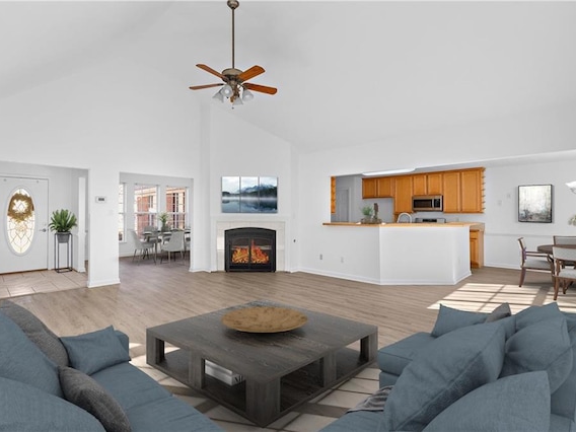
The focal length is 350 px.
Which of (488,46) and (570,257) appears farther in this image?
(570,257)

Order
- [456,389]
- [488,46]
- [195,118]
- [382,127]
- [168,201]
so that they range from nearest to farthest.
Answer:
[456,389] → [488,46] → [382,127] → [195,118] → [168,201]

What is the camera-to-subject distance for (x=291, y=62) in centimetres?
508

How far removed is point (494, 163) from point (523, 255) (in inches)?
104

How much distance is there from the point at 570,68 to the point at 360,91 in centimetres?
242

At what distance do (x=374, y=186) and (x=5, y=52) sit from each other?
817cm

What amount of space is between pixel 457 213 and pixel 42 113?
8.80 m

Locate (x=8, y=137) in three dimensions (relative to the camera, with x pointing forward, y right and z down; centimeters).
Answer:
(503, -418, -118)

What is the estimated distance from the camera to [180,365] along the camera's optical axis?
2759mm

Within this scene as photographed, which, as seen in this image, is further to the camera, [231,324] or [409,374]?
[231,324]

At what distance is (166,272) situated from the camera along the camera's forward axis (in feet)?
24.2

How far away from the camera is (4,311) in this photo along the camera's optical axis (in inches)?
67.2

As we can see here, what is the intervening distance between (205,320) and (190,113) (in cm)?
566

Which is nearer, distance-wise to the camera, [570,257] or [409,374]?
[409,374]

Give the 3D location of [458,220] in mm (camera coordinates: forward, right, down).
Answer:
(8661, 4165, 111)

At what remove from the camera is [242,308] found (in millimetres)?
3073

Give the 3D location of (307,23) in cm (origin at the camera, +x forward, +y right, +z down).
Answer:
(425, 24, -235)

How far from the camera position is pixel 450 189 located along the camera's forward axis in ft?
27.5

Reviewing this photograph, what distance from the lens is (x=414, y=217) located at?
9.05m

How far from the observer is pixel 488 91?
15.0 feet

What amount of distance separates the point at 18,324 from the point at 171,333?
110 centimetres

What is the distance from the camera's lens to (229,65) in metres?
5.64

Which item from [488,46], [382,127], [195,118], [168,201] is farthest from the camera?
[168,201]
